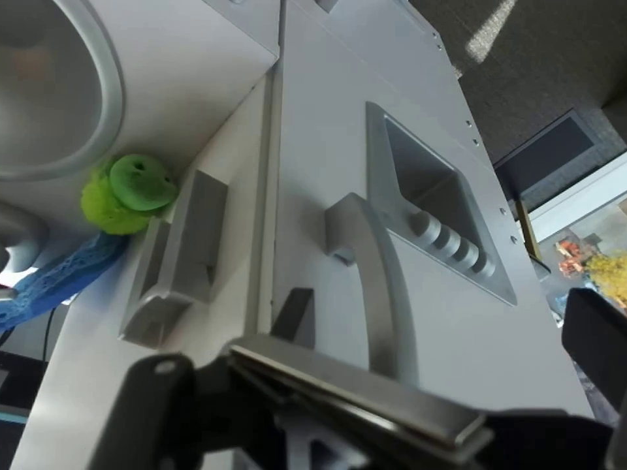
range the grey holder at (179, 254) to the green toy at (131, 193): 0.1 m
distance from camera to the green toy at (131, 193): 0.3 m
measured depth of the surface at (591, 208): 2.0 m
